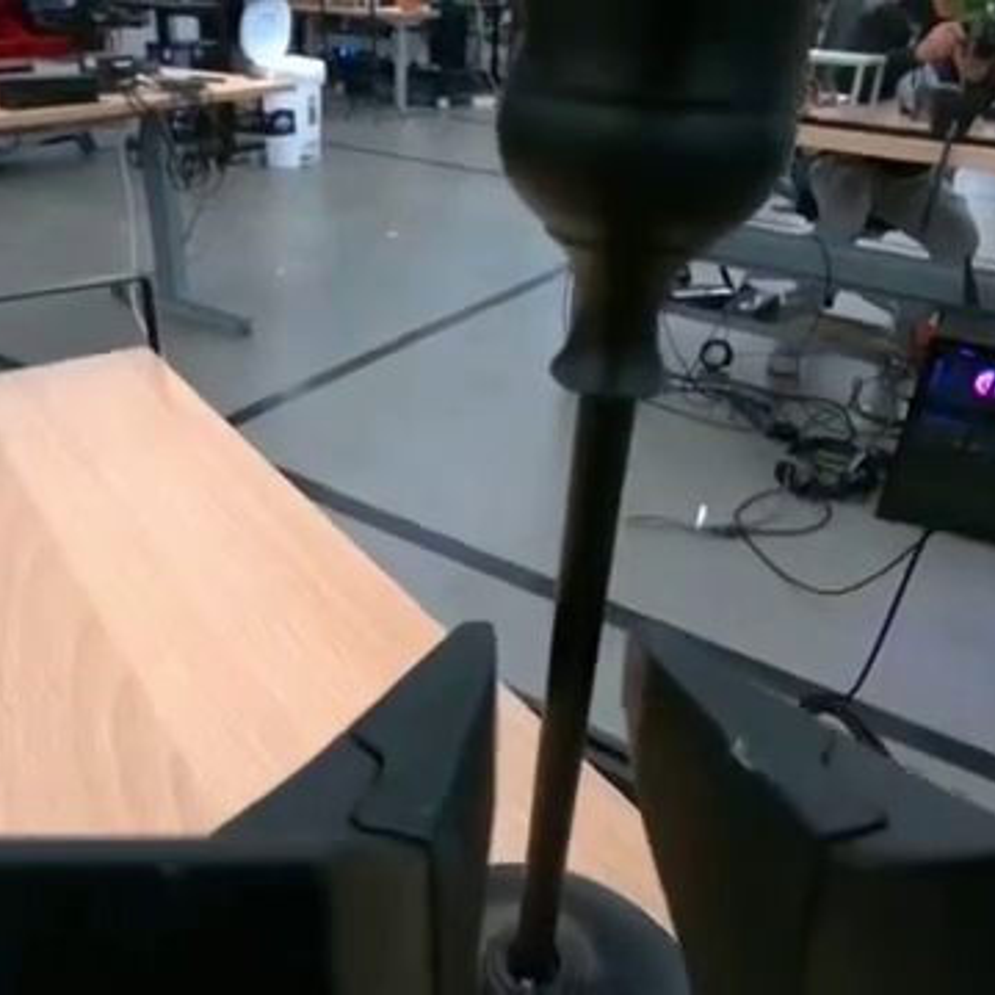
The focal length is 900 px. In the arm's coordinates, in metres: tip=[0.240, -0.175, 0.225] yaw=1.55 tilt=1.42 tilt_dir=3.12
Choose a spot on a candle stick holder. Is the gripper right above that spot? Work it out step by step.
Candle stick holder: pixel (617, 167)
Where the gripper would land: (551, 654)
Gap right in the image ≈ 0.001 m
Gap up in the image ≈ -0.007 m (as if seen from straight overhead; perspective puts the point's pixel above the landing spot)
Image right, in the arm's axes = (cos(yaw), sin(yaw)) = (cos(1.55), sin(1.55)) = (0.021, 1.000)
Image up, in the arm's axes = (-sin(yaw), cos(yaw)) = (-1.000, 0.021)
Move = gap right * image right + gap up * image up = 0.001 * (0.021, 1.000) + (-0.007) * (-1.000, 0.021) = (0.007, 0.001) m
New position = tip + move = (0.240, -0.175) + (0.007, 0.001) = (0.247, -0.174) m
Length of the move = sqrt(0.007^2 + 0.001^2) = 0.007 m
Lined up (within 0.02 m)? 0.007 < 0.02, so yes
